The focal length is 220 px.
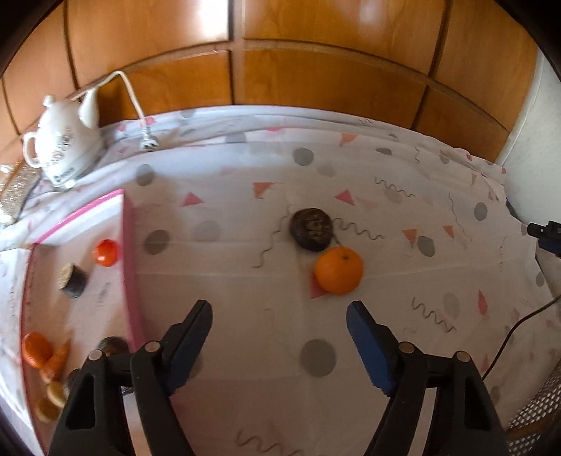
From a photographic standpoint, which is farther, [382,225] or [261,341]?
[382,225]

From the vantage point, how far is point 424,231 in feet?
0.77

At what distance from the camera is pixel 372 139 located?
0.29 metres

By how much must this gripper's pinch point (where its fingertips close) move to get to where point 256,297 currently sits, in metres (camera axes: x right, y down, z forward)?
(-0.019, 0.009, 0.044)

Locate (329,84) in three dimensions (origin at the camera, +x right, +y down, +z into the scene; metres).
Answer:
(0.094, -0.296, 0.311)

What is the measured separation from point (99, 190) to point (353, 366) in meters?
0.37

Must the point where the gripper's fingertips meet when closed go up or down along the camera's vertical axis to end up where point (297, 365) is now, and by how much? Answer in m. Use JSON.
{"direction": "down", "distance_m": 0.056}

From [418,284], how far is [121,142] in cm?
55.2

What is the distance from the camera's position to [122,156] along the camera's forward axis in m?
0.29

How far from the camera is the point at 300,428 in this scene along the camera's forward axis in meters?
0.11

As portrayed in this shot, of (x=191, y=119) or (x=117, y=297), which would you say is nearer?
(x=117, y=297)

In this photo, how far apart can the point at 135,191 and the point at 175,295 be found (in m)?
0.17

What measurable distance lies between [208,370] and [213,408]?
31mm

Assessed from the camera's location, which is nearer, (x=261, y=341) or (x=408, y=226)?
(x=261, y=341)

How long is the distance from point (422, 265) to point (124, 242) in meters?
0.31

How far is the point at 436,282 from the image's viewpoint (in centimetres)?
19.2

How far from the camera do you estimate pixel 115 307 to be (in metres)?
0.15

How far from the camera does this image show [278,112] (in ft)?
1.11

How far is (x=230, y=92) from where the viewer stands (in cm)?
32.4

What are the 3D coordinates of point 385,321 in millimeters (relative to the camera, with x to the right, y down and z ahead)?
(96, 69, 167)

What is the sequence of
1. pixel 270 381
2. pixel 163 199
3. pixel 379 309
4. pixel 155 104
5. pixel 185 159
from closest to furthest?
pixel 270 381 < pixel 379 309 < pixel 163 199 < pixel 185 159 < pixel 155 104

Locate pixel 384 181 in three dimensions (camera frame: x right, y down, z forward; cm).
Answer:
(15.6, -9.3, 28.1)

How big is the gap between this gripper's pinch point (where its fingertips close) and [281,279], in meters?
0.06

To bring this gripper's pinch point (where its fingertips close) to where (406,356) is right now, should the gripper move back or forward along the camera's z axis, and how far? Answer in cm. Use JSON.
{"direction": "back", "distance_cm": 6.8}

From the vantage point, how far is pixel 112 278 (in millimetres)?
165

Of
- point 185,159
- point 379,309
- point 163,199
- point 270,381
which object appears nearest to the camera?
point 270,381

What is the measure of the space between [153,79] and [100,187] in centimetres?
24.2
